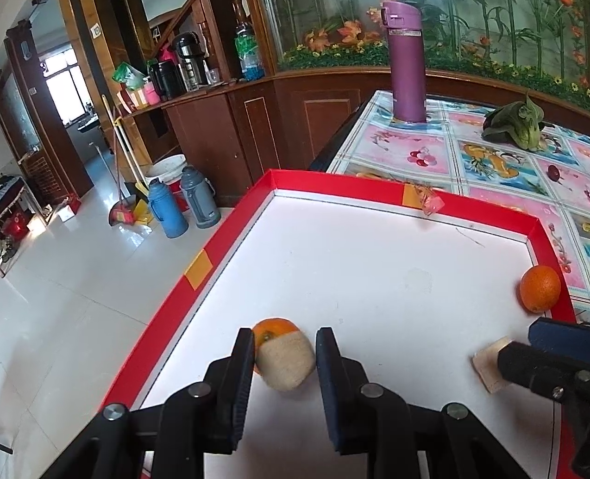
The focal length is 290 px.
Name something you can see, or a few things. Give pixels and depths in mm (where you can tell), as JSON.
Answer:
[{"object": "orange", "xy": [275, 329], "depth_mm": 136}, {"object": "pale beige chunk", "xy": [286, 366], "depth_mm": 116}, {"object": "purple flask", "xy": [408, 63], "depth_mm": 384}, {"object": "red-rimmed white tray", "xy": [379, 188], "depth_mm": 237}, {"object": "leafy green vegetable", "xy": [516, 123]}]

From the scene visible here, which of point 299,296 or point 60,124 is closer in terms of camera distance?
point 299,296

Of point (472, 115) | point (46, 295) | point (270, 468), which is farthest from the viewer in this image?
point (46, 295)

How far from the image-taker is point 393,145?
373 mm

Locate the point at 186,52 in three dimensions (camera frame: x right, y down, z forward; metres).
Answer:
(-0.610, -1.116, 1.320)

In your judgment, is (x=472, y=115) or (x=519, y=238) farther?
(x=472, y=115)

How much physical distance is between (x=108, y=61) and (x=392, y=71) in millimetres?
1807

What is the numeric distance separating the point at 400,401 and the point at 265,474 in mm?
88

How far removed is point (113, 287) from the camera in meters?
1.35

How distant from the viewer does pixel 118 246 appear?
1.65 meters

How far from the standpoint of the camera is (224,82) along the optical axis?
130.3 cm

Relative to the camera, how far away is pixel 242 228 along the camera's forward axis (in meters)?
0.23

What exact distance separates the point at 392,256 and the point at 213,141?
56.28 inches

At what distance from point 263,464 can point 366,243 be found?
0.552 feet

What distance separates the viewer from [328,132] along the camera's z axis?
4.461 feet

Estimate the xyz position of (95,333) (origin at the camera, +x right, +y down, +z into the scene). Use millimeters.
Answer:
(-1008, 452, 1119)

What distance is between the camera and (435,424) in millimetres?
62

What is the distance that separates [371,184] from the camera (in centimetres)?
23.8
